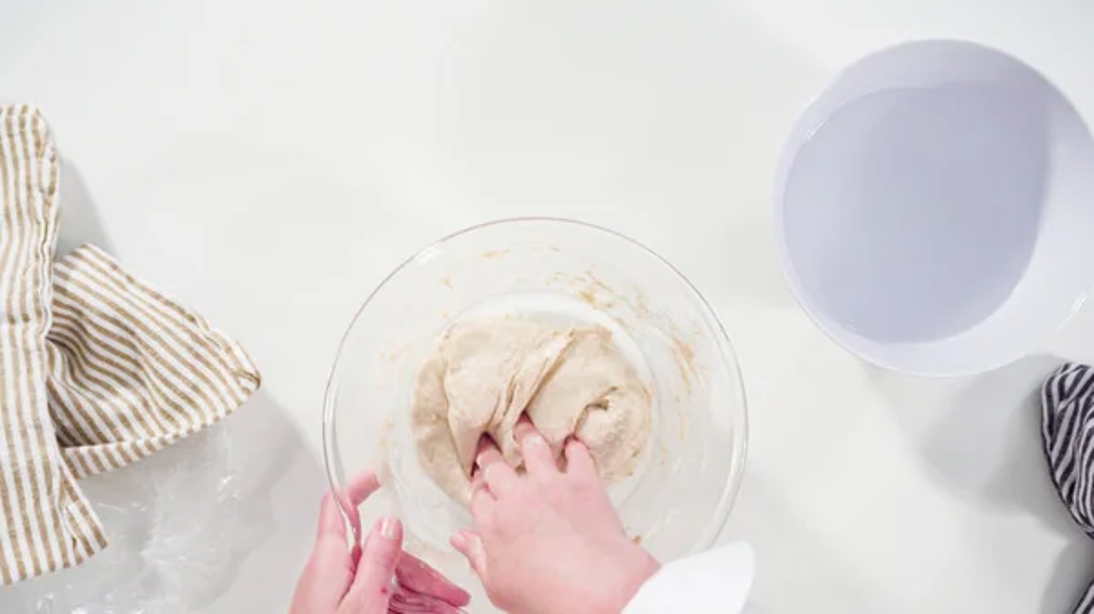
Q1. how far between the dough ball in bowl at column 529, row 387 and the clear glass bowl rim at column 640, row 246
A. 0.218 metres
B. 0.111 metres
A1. B. 0.111 metres

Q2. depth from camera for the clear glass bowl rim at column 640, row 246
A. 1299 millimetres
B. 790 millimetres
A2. B. 790 millimetres

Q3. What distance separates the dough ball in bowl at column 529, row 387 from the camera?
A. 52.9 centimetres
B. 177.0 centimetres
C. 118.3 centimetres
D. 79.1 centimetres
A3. D. 79.1 centimetres

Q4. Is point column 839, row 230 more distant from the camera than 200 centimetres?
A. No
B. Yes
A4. A. No

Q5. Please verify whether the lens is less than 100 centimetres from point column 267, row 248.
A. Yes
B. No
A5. A. Yes

